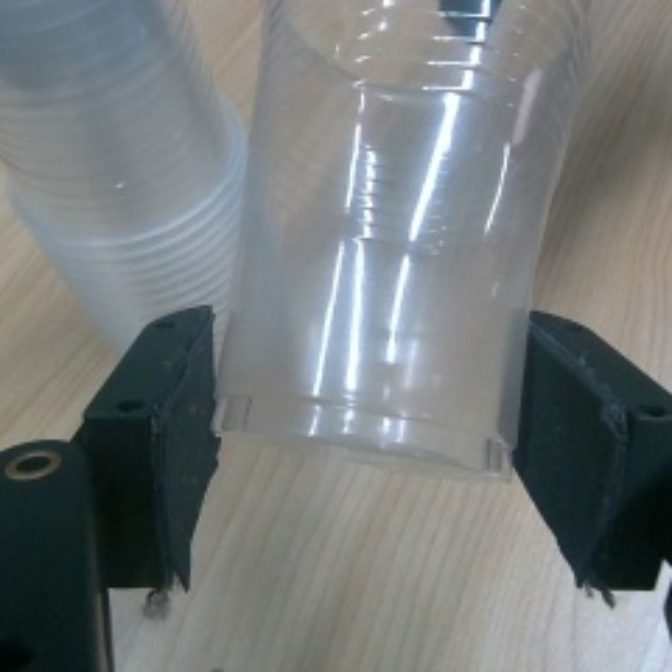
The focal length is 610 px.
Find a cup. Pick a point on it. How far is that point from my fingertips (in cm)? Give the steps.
Where the fingertips would meet: pixel (356, 376), depth ~ 11.4 cm
Cup: pixel (418, 91), depth ~ 8.2 cm
Forward = object depth - fingertip depth = 8.2 - 11.4 = -3.2 cm
Right of the fingertips ~ 0.6 cm
Down from the fingertips ~ -4.0 cm
Straight-line distance = sqrt(forward**2 + right**2 + down**2) = sqrt((-3.2)**2 + 0.6**2 + (-4.0)**2) = 5.2 cm
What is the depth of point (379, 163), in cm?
8.2
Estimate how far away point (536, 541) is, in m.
0.192
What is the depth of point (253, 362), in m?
0.086
